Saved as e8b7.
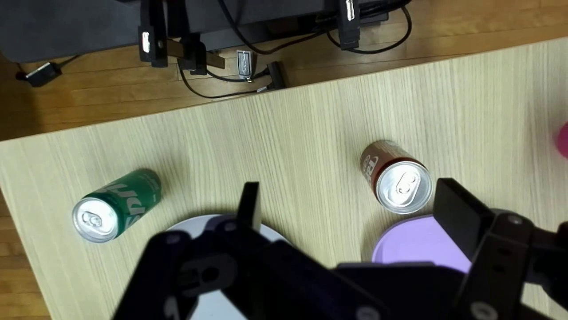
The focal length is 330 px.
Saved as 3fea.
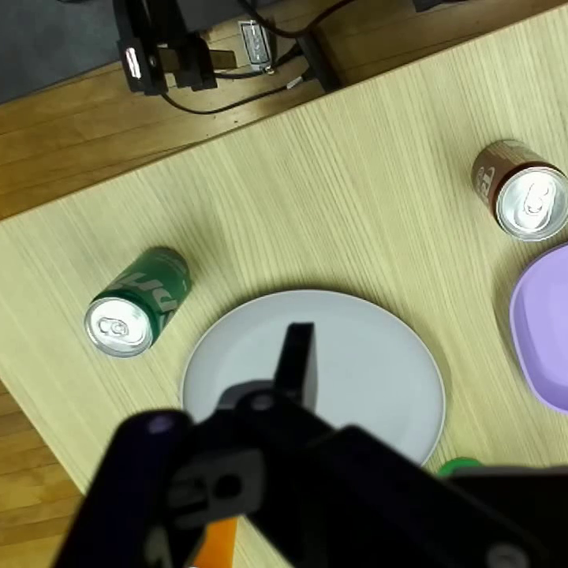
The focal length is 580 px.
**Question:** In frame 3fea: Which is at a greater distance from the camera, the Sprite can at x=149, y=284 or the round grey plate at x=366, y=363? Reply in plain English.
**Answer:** That's the round grey plate.

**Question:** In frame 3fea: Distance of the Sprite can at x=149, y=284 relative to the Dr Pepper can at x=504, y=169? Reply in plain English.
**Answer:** The distance is about 11.7 in.

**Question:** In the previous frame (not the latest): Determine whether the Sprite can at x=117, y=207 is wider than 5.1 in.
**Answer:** Nope.

